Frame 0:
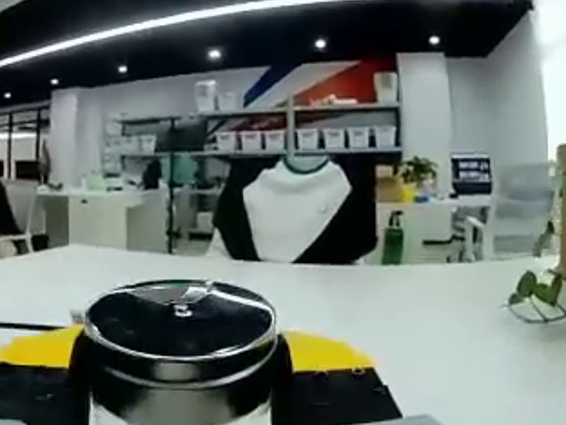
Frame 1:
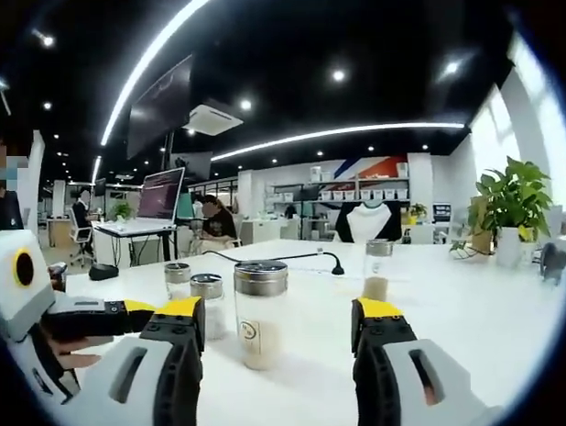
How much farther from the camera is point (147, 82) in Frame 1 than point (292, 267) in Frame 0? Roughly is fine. 1.0 metres
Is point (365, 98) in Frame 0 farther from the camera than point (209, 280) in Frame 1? yes
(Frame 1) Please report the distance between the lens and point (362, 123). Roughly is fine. 3.7 metres
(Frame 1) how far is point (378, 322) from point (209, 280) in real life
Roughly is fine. 0.2 metres
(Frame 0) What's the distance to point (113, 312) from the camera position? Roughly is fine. 0.1 metres
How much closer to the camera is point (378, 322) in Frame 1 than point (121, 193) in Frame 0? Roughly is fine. 3.3 metres
